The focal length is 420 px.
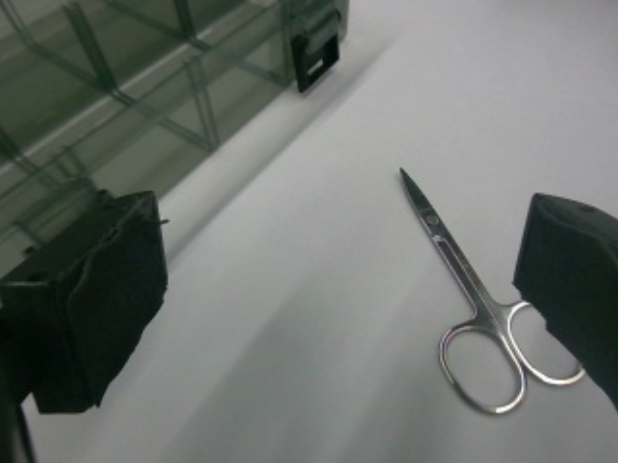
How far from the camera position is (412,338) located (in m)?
0.123

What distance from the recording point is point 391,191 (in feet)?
0.504

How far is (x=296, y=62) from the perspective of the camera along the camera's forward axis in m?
0.170

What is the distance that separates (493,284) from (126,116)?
0.402ft

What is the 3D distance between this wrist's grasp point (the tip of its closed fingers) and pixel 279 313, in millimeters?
39

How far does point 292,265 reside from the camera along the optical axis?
0.451 ft

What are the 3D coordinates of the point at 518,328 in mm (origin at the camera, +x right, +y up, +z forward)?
(62, -29, 123)

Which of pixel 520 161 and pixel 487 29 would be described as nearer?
pixel 520 161

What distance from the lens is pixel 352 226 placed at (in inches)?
5.72

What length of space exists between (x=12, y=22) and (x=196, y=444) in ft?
0.687

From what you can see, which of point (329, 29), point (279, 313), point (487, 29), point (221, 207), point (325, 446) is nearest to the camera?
point (325, 446)

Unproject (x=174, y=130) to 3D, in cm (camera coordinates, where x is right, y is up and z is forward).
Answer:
(-4.5, 3.4, 14.1)

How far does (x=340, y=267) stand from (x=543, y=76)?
138 millimetres

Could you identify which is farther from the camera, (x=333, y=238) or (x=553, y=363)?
(x=333, y=238)

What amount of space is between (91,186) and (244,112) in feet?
0.232

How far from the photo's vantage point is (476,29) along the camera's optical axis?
0.211 meters

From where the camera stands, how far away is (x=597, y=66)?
0.632 ft

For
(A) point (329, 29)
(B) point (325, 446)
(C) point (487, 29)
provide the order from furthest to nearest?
(C) point (487, 29)
(A) point (329, 29)
(B) point (325, 446)

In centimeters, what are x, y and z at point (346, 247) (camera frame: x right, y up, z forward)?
(1.3, -0.6, 14.1)

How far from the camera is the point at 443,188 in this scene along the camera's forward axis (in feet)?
0.505

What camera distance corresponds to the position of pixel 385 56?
0.656ft

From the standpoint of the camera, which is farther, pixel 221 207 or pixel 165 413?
pixel 221 207

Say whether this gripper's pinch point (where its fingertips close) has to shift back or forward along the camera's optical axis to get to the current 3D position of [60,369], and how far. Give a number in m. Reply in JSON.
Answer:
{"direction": "back", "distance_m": 0.042}

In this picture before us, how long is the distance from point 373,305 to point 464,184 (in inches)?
2.41

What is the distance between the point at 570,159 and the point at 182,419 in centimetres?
16.4

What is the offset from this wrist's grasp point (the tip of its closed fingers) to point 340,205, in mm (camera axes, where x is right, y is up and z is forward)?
(6, 5, 43)

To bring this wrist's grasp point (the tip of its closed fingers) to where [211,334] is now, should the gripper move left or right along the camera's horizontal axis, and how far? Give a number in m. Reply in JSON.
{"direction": "left", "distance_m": 0.035}
